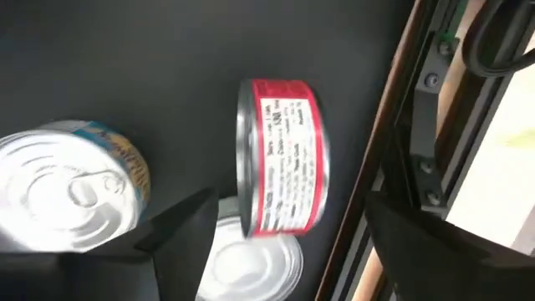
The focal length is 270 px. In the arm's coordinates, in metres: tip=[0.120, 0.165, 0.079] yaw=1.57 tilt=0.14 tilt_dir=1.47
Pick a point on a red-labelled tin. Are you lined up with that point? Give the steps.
Red-labelled tin: pixel (280, 159)
Going straight down, the gripper lands at: (293, 195)
Gap right in the image ≈ -0.005 m
Gap up in the image ≈ 0.015 m
Image right, in the arm's axes = (cos(yaw), sin(yaw)) = (cos(1.57), sin(1.57)) = (0.001, 1.000)
Image up, in the arm's axes = (-sin(yaw), cos(yaw)) = (-1.000, 0.001)
Move = gap right × image right + gap up × image up = -0.005 × (0.001, 1.000) + 0.015 × (-1.000, 0.001) = (-0.015, -0.005) m
Target = tip + move = (0.120, 0.165) + (-0.015, -0.005) = (0.105, 0.160) m
Length of the move = √((-0.015)² + (-0.005)²) = 0.016 m
Lined up (within 0.02 m)? 0.016 < 0.02, so yes
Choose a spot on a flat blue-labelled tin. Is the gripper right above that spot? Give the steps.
Flat blue-labelled tin: pixel (72, 189)
Going straight down, the gripper lands at: (293, 195)
Gap right in the image ≈ -0.117 m
Gap up in the image ≈ -0.019 m, ignoring height (the point only appears above the landing spot because of the viewpoint)
Image right, in the arm's axes = (cos(yaw), sin(yaw)) = (cos(1.57), sin(1.57)) = (0.001, 1.000)
Image up, in the arm's axes = (-sin(yaw), cos(yaw)) = (-1.000, 0.001)
Move = gap right × image right + gap up × image up = -0.117 × (0.001, 1.000) + (-0.019) × (-1.000, 0.001) = (0.019, -0.117) m
Target = tip + move = (0.120, 0.165) + (0.019, -0.117) = (0.139, 0.048) m
Length of the move = √(0.019² + (-0.117)²) = 0.119 m
Lined up (within 0.02 m)? 0.119 ≥ 0.02, so no
